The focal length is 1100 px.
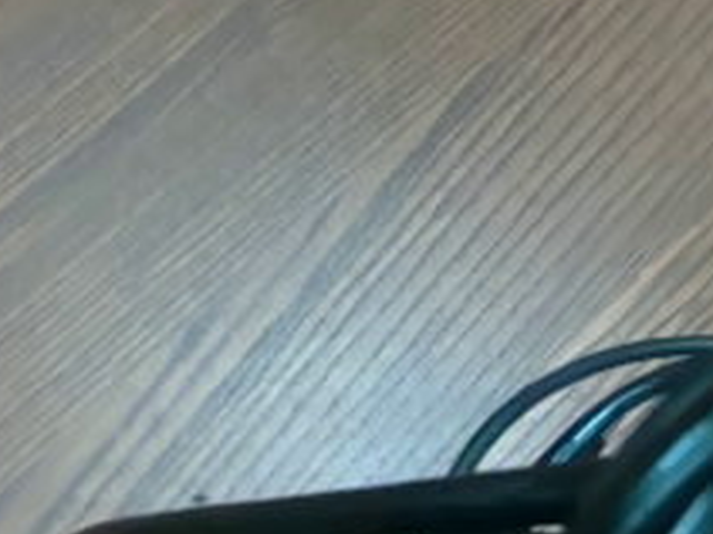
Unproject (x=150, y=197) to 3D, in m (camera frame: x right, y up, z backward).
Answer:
(-0.086, 0.029, -0.501)

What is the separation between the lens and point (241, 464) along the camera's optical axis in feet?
1.494

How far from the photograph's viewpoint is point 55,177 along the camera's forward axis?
0.506 m

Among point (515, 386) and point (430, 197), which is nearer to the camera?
point (515, 386)

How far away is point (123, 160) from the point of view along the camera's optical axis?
1.666ft

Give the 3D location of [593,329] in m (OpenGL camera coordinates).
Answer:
(0.103, -0.027, -0.469)

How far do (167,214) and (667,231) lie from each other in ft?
0.721

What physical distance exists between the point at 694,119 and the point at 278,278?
20.5cm

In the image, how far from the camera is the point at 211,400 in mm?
466

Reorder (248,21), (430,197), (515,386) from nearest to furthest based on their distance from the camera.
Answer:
(515,386) → (430,197) → (248,21)

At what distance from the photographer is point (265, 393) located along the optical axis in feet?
1.528

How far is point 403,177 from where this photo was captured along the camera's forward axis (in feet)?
1.639

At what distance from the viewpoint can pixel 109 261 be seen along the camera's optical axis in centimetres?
49.1

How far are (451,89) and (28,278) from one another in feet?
0.659

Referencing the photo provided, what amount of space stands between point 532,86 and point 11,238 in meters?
0.237

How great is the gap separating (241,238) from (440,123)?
0.104 metres

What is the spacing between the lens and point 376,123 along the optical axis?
20.05 inches

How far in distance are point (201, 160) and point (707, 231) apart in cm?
22.8

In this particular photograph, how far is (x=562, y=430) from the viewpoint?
0.455 metres

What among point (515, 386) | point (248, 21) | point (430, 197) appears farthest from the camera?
point (248, 21)

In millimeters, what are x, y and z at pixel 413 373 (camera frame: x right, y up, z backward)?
(25, -45, -466)

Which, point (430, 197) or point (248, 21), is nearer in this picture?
point (430, 197)

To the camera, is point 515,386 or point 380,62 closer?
point 515,386
